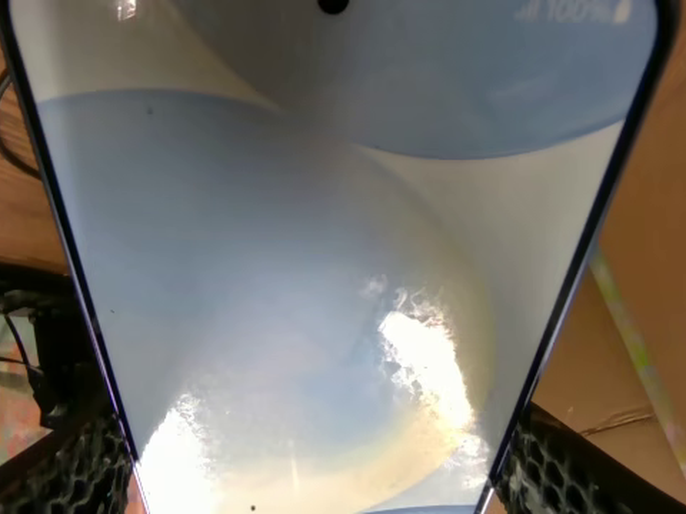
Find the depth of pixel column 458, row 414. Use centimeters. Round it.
9 cm

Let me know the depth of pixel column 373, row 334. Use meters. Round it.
0.08 m

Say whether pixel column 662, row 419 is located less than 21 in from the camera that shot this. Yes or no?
no

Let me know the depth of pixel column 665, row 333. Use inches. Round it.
32 in

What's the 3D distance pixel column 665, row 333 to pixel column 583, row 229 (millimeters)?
919 mm

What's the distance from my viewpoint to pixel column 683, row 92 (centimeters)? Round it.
57 cm

